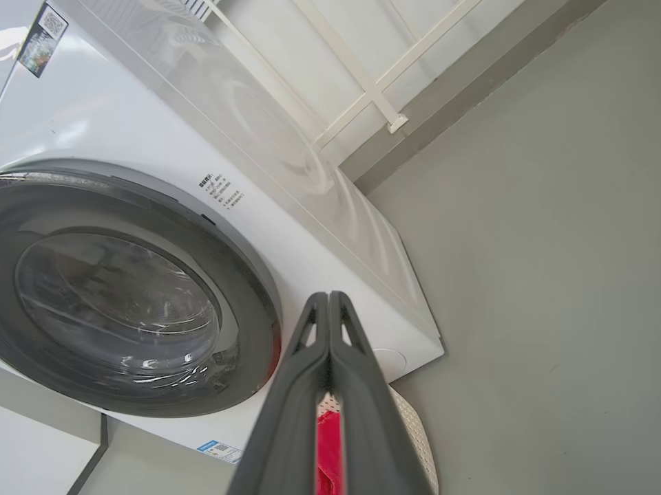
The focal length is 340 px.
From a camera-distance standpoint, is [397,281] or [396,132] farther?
[396,132]

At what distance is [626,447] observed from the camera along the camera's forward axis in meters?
0.367

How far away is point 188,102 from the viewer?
389mm

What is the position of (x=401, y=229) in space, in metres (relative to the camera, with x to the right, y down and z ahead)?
(0.193, -0.048, 0.952)

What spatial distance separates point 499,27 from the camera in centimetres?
116.2

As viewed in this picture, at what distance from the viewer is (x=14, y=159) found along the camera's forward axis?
0.361m

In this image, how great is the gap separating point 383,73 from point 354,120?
0.605ft

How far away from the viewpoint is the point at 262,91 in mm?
701

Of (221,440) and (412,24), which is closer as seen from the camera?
(221,440)

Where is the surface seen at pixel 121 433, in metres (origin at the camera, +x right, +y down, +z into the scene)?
(-0.953, 0.850, 1.474)

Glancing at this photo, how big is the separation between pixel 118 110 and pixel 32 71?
0.293ft

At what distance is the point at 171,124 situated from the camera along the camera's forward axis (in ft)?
1.162

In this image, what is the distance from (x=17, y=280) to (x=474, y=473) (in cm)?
69.9

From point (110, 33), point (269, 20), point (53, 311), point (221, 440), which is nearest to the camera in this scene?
point (110, 33)

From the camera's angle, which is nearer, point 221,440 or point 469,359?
point 469,359

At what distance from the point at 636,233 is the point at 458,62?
96.6 centimetres

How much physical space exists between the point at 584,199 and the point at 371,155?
72.1cm

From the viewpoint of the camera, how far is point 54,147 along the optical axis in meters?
0.358

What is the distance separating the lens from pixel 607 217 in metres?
0.552

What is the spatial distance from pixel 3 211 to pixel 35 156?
0.240ft

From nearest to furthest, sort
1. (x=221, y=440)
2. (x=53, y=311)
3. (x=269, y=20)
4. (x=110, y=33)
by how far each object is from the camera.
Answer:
(x=110, y=33) < (x=53, y=311) < (x=221, y=440) < (x=269, y=20)

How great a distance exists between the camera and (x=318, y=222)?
48.1cm

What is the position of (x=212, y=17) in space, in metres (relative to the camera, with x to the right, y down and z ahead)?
(-0.387, -0.754, 1.073)
